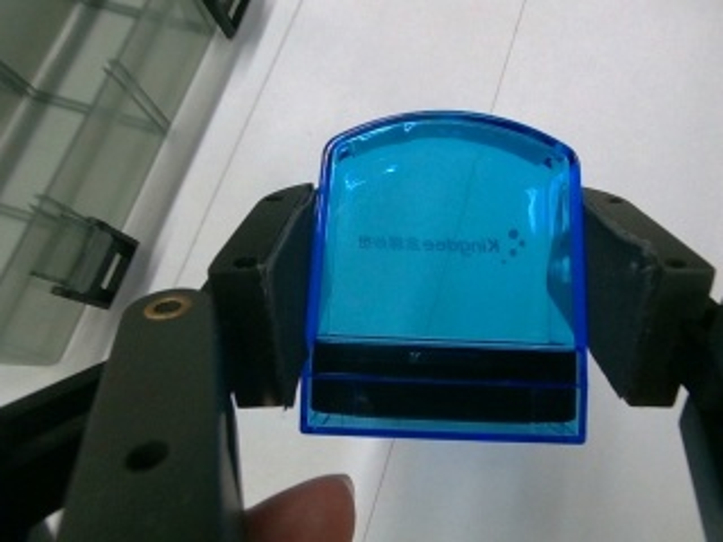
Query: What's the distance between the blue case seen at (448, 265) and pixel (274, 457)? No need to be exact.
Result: 11 cm
